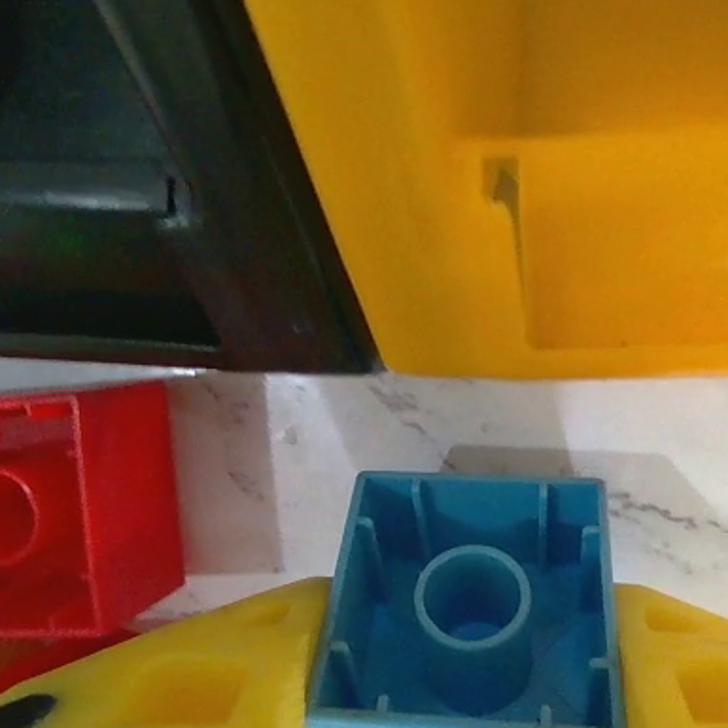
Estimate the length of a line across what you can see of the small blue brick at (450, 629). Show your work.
Actual size ≈ 3.2 cm
Edges: (324, 629), (615, 629)
Apparent size = 615 - 324 = 291 px
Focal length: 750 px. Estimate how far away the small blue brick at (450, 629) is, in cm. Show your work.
Distance from the camera = focal length × actual size / apparent size = 750 × 3.2 / 291 = 8.2 cm
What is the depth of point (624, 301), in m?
0.066
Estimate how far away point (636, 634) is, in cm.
7.7
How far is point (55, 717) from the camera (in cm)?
6.1
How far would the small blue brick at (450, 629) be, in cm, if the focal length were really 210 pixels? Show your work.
Distance from the camera = focal length × actual size / apparent size = 210 × 3.2 / 291 = 2.3 cm
